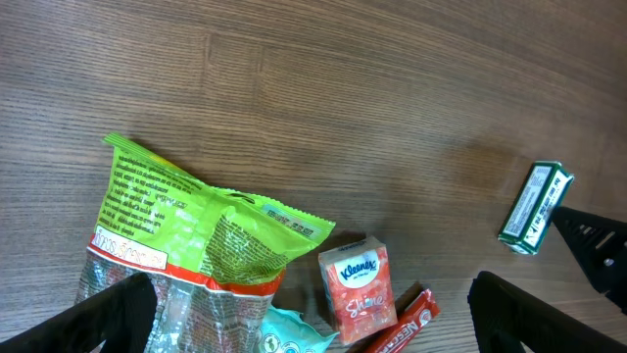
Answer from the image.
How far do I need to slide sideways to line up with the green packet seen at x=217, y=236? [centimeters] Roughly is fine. 6 cm left
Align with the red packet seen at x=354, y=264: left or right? right
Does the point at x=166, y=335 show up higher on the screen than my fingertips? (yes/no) no
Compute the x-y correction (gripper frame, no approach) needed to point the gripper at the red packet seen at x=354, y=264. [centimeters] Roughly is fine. 3 cm right, 9 cm down
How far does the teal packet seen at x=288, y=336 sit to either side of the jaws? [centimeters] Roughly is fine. 2 cm left
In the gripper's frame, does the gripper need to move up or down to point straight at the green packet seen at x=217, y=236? down
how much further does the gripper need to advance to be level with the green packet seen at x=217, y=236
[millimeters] 82 mm
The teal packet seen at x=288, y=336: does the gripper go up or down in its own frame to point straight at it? down
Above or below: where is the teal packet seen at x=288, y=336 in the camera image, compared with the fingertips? below
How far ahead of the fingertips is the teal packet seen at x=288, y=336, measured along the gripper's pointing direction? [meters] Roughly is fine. 0.09 m
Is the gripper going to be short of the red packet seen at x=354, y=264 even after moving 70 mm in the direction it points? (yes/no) yes
